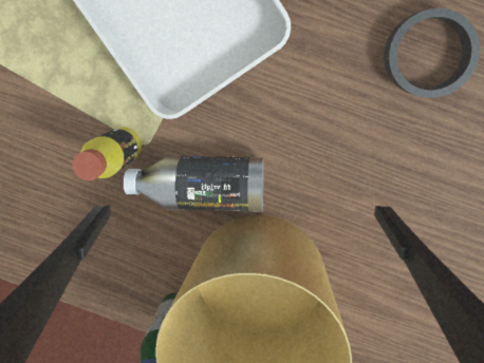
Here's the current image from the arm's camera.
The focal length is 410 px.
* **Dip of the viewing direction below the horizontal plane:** 72 degrees
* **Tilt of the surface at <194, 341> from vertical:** 3 degrees
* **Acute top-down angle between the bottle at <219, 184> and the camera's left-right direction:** 0 degrees
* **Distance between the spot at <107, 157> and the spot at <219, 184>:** 5 in
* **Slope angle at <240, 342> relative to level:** 87 degrees
